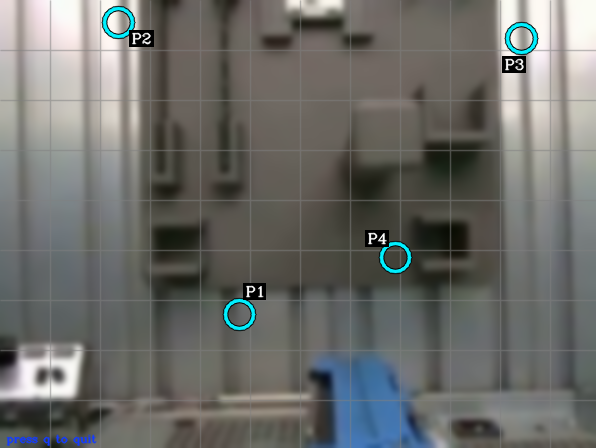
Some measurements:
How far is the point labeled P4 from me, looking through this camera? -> Roughly 48.0cm.
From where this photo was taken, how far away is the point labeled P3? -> Roughly 49.0cm.
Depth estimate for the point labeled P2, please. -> Roughly 49.3cm.
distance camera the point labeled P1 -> Roughly 48.5cm.
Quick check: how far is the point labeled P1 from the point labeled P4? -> Roughly 9.6cm.
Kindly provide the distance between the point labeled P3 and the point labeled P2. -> Roughly 23.8cm.
